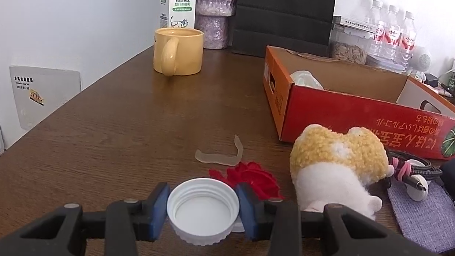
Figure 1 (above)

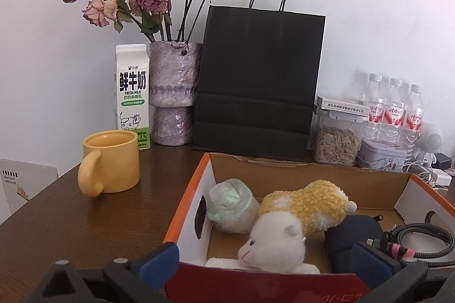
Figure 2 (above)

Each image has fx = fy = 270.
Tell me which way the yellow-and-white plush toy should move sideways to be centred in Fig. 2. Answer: left
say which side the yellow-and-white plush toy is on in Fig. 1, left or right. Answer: right
